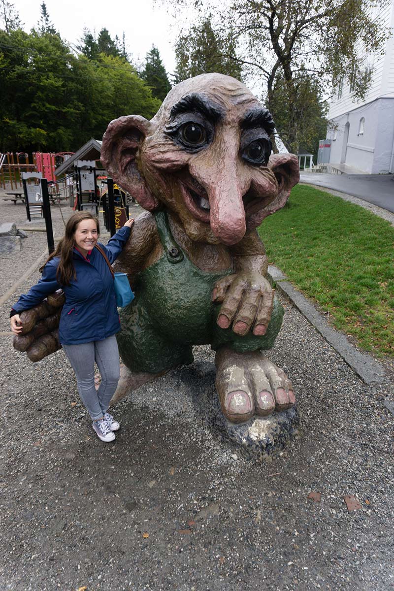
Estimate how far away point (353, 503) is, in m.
1.828
